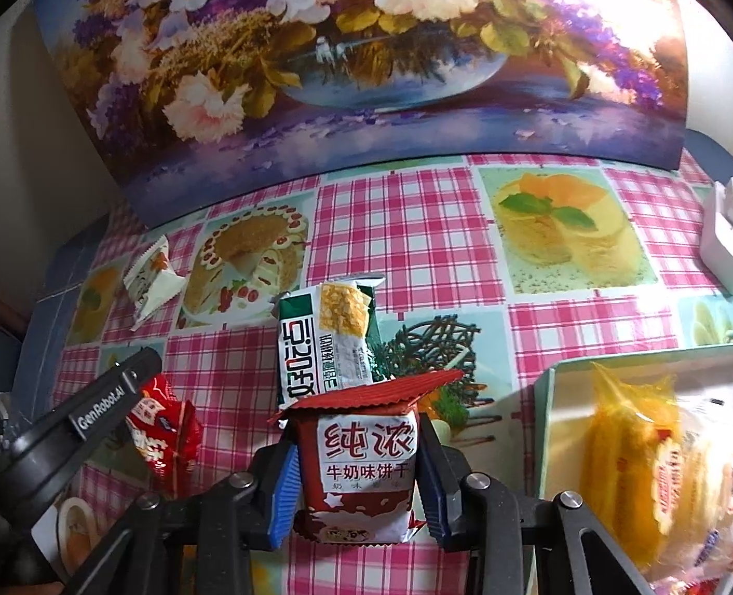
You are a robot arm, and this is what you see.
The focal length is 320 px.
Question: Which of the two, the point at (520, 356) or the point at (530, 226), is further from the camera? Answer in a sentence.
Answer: My answer is the point at (530, 226).

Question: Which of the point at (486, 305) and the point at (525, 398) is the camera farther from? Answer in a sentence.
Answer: It's the point at (486, 305).

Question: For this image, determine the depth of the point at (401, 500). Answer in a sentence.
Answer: I'd say 9.0 cm.

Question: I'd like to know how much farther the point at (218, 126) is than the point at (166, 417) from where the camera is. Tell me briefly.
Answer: 9.1 cm.

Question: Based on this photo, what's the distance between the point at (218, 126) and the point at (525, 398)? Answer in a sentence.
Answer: The distance is about 30.4 cm.

